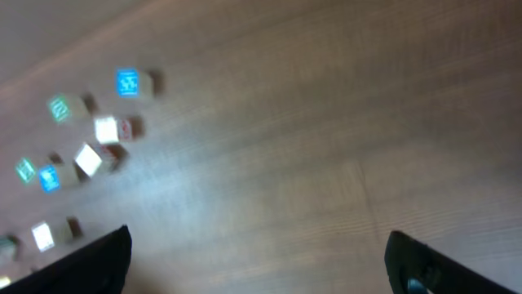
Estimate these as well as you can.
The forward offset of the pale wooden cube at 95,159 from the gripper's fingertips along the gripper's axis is 0.230 meters.
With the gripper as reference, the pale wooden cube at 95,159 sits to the left.
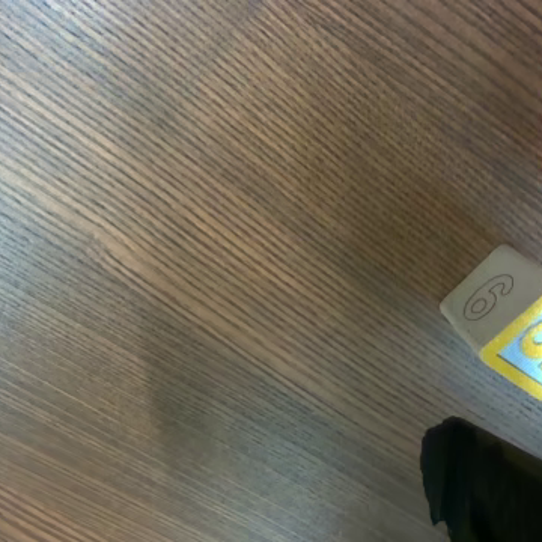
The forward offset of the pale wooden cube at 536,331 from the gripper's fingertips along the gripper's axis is 0.043 meters.
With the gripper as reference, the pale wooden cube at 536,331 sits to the right.
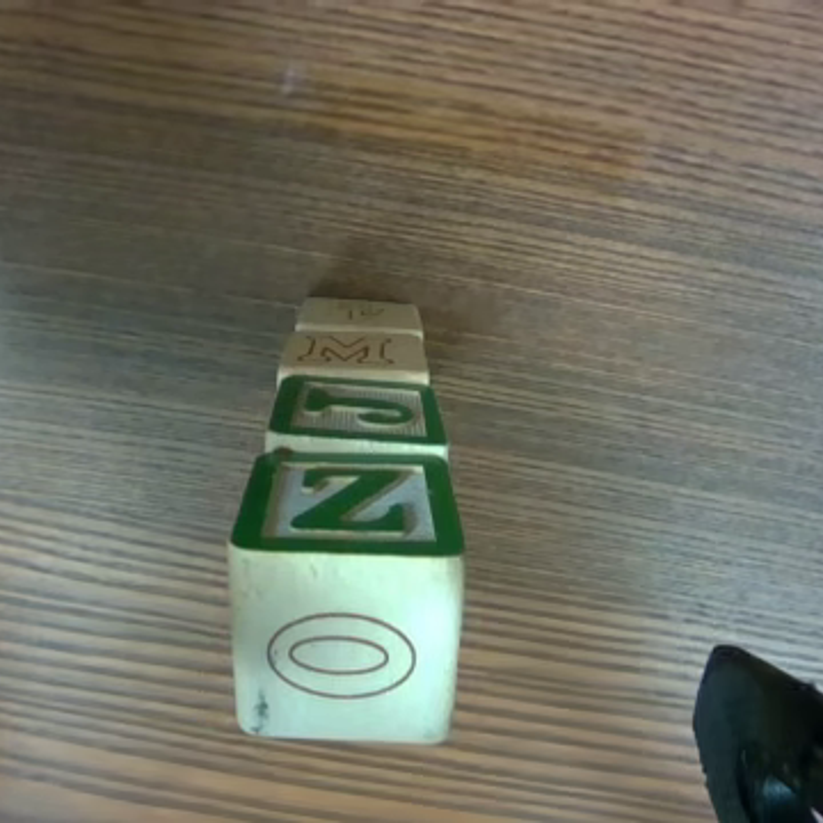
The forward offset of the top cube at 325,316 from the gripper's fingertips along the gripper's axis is 0.104 meters.
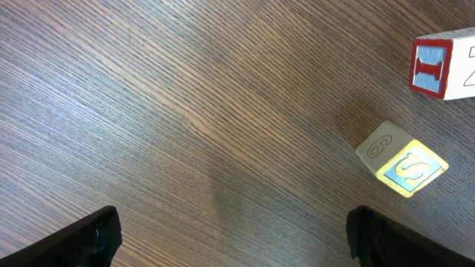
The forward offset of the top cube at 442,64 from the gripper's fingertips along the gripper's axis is 0.050 meters.
